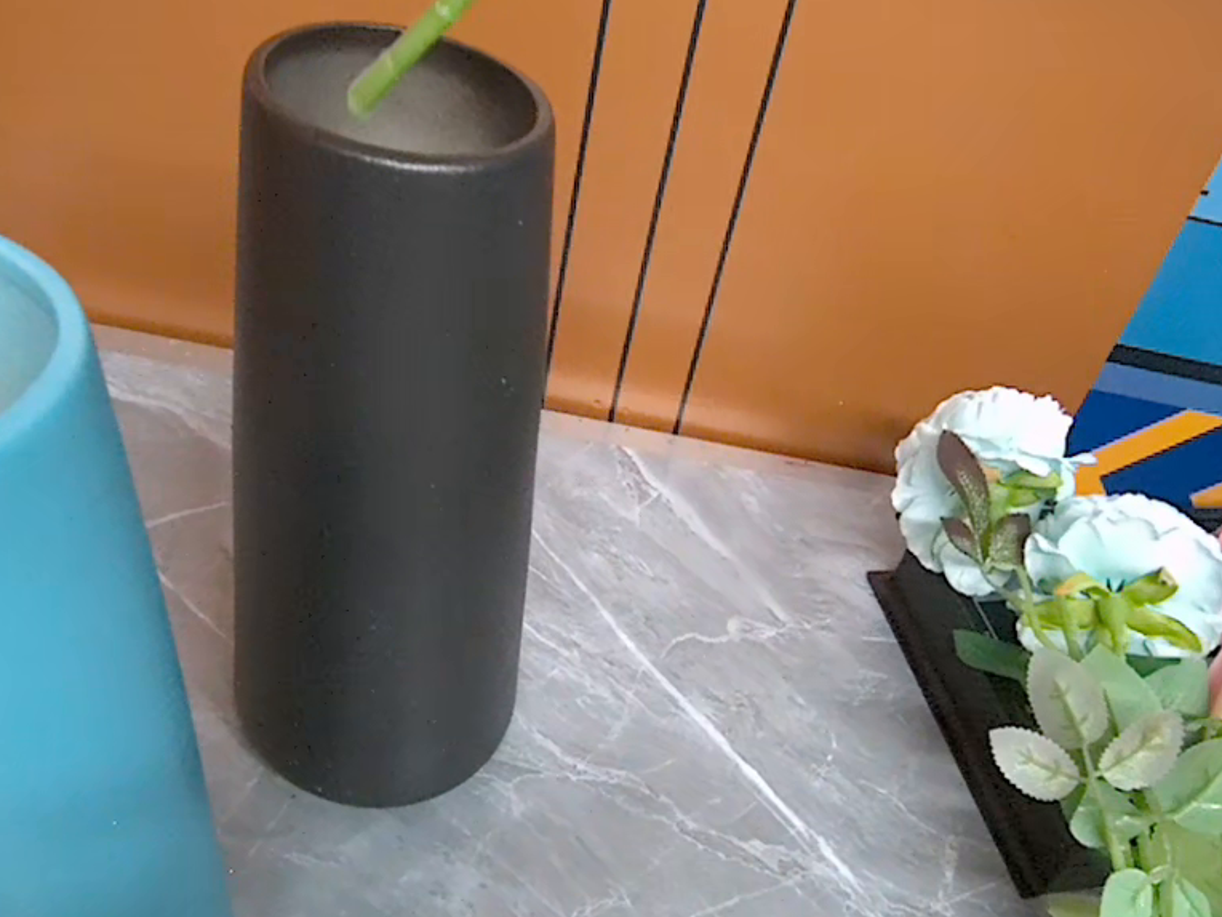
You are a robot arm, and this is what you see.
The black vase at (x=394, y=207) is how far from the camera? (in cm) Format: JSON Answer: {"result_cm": 23.1}
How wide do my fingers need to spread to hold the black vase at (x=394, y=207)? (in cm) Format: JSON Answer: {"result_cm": 7.7}
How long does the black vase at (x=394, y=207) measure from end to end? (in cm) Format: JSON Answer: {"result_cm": 20.6}
